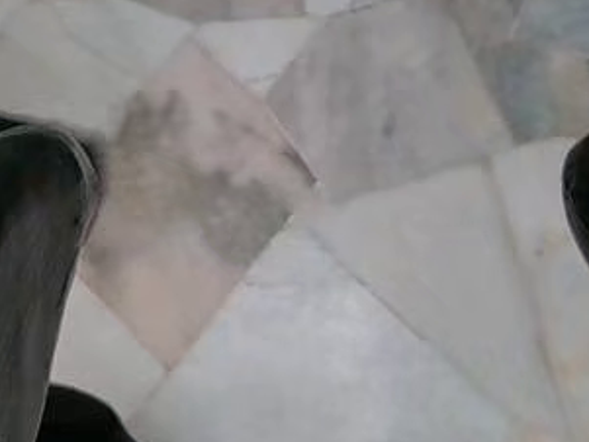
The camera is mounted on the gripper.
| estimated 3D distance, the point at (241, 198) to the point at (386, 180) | 6.8 inches |
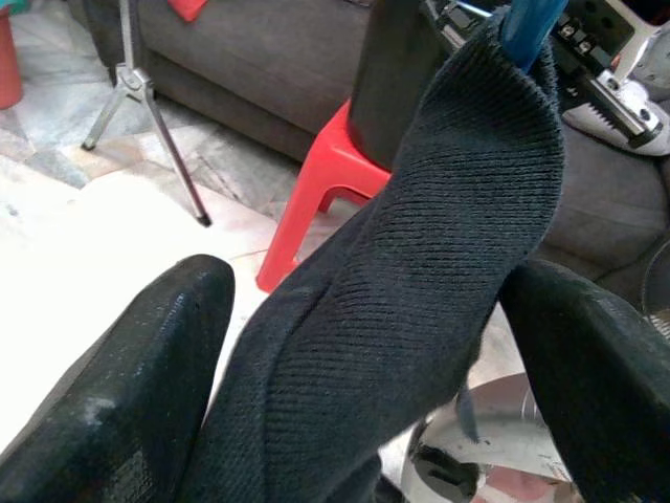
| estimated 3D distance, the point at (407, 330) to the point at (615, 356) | 1.3 inches |
